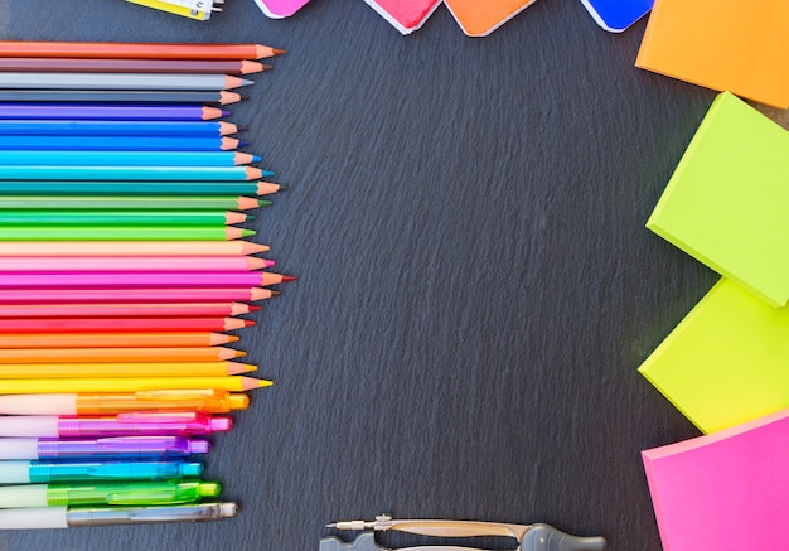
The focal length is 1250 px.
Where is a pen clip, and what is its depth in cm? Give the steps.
Pixel: (161, 416)
Edges: (115, 417), (207, 416)
Size in pixels = sqrt((207 - 115)^2 + (417 - 416)^2) = 92 px
Physical size ≈ 4.4 cm
Distance from the camera = focal length * physical size / size in pixels = 1250 * 4.4 / 92 = 59.8 cm
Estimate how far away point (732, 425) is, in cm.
61.8
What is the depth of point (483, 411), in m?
0.617
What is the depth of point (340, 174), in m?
0.616
